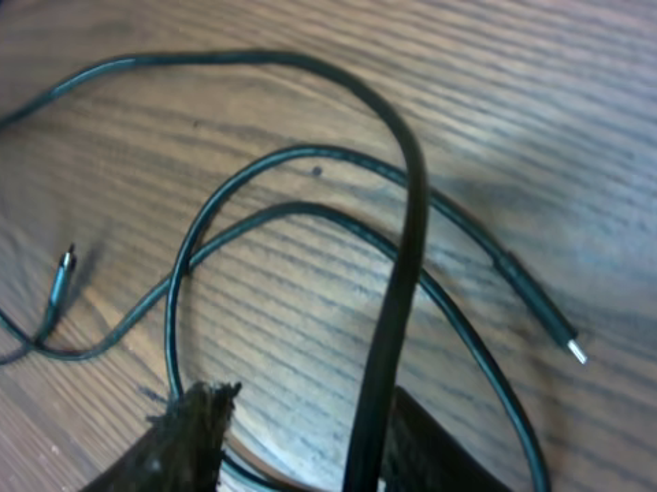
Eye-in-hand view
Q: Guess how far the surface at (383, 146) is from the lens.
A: It's 0.155 metres away.
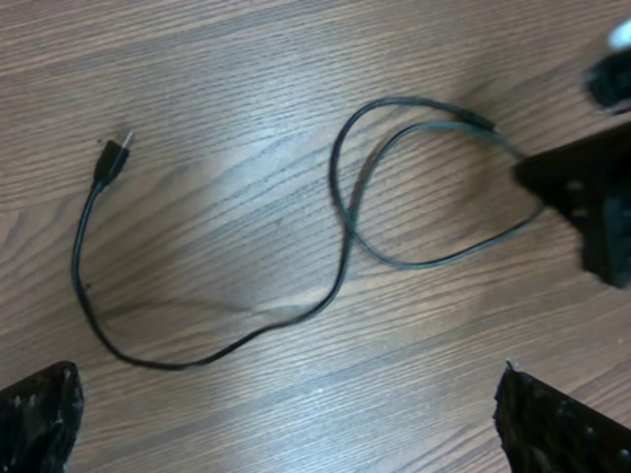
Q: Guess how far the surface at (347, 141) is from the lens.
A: It's 0.335 metres away.
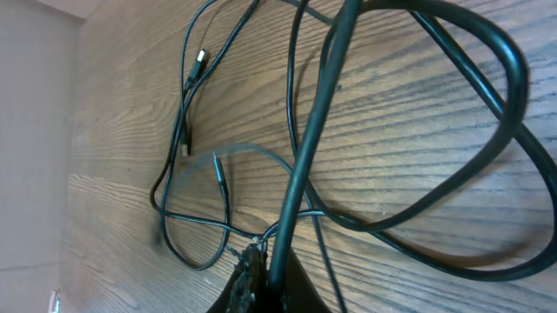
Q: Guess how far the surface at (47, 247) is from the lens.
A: It's 0.696 metres away.
